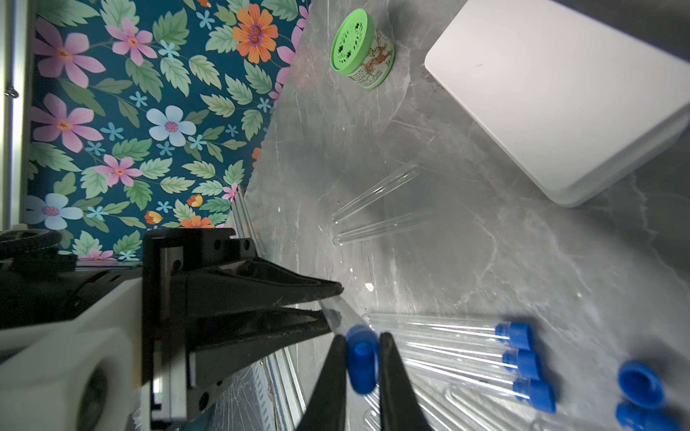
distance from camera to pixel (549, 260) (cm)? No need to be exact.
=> Looking through the camera, pixel (549, 260) is about 16 centimeters away.
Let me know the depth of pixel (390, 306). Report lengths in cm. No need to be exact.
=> Along the camera's viewing axis, pixel (390, 306) is 25 centimeters out.
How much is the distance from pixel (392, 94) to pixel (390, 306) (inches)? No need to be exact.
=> distance from pixel (392, 94) to pixel (390, 306) is roughly 9 inches
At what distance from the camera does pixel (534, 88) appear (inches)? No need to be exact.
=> The depth of pixel (534, 88) is 5 inches.
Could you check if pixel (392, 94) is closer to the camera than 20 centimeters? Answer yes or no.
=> No
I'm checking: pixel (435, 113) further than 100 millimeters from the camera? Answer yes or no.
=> Yes
